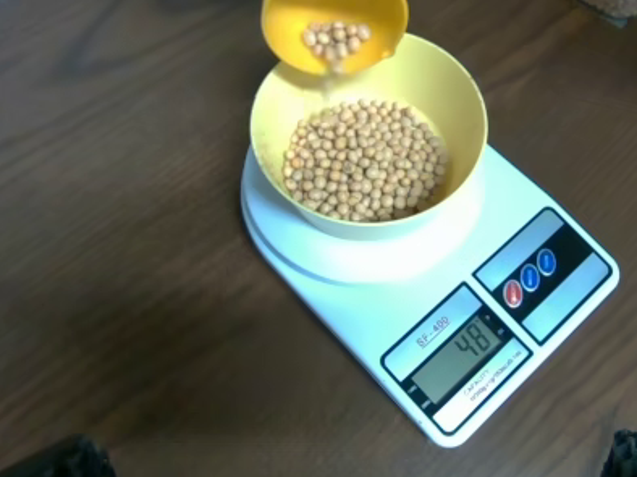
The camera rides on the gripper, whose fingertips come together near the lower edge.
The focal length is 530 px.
| depth reading for the grey display at [461, 364] | 28 centimetres |
| lateral move to align with the grey display at [461, 364] | 6 centimetres right |
